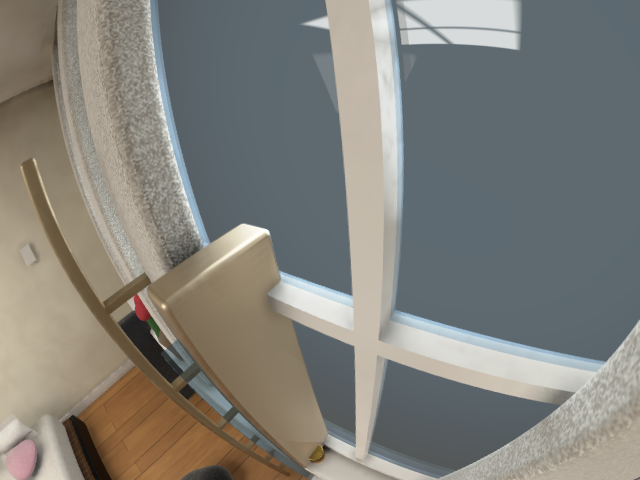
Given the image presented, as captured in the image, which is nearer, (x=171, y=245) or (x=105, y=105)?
(x=105, y=105)

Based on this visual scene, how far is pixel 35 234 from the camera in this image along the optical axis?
1.087 m

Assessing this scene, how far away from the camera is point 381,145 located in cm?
15.6

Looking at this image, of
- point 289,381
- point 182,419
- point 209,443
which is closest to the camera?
point 289,381

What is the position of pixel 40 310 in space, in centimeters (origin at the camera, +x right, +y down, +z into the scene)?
(-228.6, 57.7, 114.0)

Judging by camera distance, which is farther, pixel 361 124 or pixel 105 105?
pixel 105 105

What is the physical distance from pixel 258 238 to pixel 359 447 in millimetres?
673

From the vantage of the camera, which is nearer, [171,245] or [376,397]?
[171,245]

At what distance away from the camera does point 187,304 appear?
0.238 meters

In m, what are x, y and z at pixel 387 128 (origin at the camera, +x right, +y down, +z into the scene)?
(0.046, -0.075, 0.159)

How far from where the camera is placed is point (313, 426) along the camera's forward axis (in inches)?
24.27

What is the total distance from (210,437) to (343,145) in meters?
2.158

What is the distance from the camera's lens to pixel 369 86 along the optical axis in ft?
0.457

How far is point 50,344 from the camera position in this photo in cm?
119.8

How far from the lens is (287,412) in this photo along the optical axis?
0.466 meters

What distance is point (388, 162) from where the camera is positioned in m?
0.171

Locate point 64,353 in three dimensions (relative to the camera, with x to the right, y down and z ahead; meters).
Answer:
(-2.284, 1.014, 1.314)

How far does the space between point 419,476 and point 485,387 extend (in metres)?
0.758

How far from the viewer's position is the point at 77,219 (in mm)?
1405

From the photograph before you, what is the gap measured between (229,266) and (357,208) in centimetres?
16.7

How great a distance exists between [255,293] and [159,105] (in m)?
0.263

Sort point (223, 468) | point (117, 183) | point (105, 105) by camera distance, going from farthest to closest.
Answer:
point (223, 468) > point (117, 183) > point (105, 105)

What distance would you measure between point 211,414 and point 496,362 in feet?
7.036
